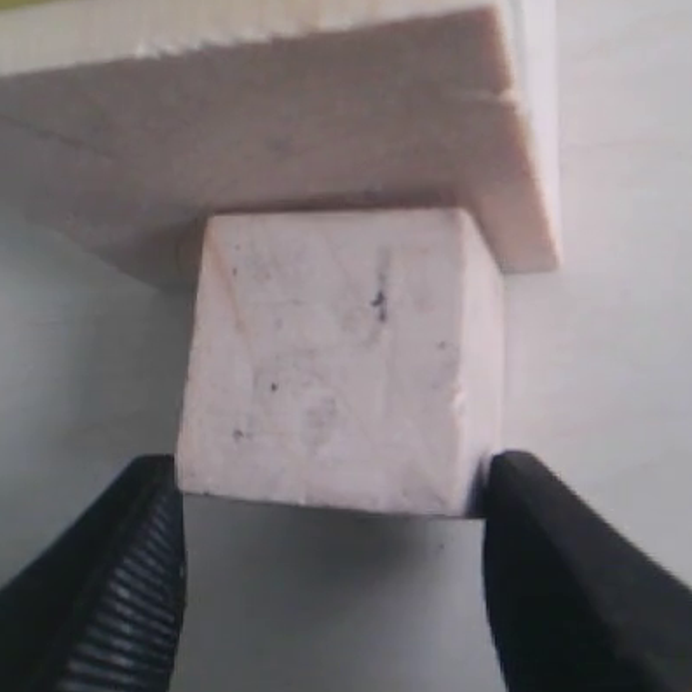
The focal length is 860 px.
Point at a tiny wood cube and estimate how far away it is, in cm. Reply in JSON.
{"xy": [347, 379], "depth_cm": 11.0}
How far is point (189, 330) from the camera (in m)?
0.168
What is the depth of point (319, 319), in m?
0.113
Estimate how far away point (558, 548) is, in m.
0.090
